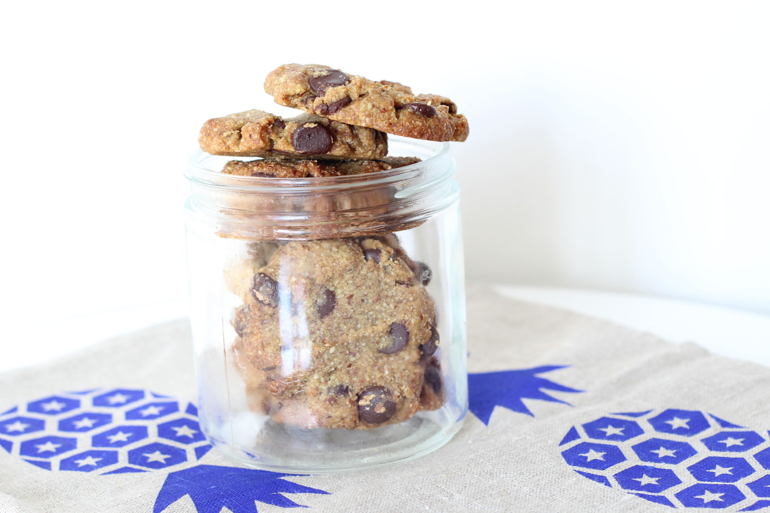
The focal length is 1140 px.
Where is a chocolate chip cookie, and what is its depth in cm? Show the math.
Position in the image: (339, 336)
Endpoints: (245, 304), (440, 371)
Size in the image = √((440 - 245)² + (371 - 304)²) = 206 px
Physical size ≈ 7.3 cm
Distance from the camera = focal length · physical size / size in the image = 1140 · 7.3 / 206 = 40.4 cm
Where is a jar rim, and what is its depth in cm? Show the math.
Position in the image: (309, 182)
Endpoints: (187, 180), (448, 164)
Size in the image = √((448 - 187)² + (180 - 164)²) = 261 px
Physical size ≈ 9.1 cm
Distance from the camera = focal length · physical size / size in the image = 1140 · 9.1 / 261 = 39.7 cm
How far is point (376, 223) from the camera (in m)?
0.40
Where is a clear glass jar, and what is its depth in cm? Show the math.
Position in the image: (329, 312)
Endpoints: (322, 471), (331, 178)
Size in the image = √((331 - 322)² + (471 - 178)²) = 293 px
Physical size ≈ 10.5 cm
Distance from the camera = focal length · physical size / size in the image = 1140 · 10.5 / 293 = 40.9 cm
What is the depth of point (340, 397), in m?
0.41
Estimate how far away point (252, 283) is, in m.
0.40
